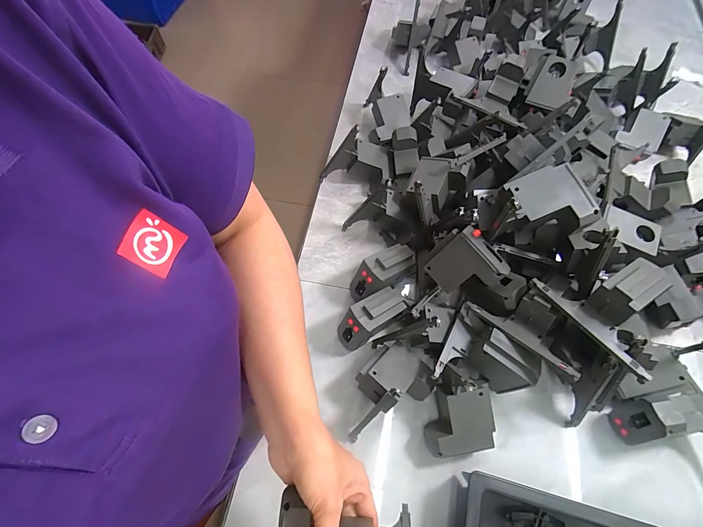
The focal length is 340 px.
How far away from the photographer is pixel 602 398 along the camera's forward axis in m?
0.41

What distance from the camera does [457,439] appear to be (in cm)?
40.5

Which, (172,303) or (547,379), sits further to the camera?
(547,379)

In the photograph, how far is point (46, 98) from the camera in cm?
14.2

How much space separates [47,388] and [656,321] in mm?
678

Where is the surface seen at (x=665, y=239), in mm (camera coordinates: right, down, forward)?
(489, -37, 530)

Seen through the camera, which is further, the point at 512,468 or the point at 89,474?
the point at 512,468

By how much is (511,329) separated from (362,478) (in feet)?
0.79

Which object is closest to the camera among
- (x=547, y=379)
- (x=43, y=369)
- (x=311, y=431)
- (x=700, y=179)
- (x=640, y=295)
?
(x=43, y=369)

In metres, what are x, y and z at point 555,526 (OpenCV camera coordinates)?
(0.231, 0.298, 0.387)

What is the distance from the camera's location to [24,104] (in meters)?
0.14

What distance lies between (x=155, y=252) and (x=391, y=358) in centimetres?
32.3

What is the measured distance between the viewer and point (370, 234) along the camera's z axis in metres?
0.58

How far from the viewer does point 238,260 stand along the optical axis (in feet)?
0.98

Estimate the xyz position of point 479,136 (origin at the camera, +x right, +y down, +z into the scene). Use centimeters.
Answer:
(20.9, -20.7, 55.5)

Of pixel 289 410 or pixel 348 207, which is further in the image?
pixel 348 207

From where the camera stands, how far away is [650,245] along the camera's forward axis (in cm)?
44.2

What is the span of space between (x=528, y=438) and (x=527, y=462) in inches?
1.07

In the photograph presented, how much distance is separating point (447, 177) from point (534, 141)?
0.12m

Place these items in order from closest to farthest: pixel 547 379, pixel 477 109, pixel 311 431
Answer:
pixel 311 431 < pixel 547 379 < pixel 477 109

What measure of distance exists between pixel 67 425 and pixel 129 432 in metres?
0.03

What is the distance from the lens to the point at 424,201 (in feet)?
1.57

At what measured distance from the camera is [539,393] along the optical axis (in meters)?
0.46
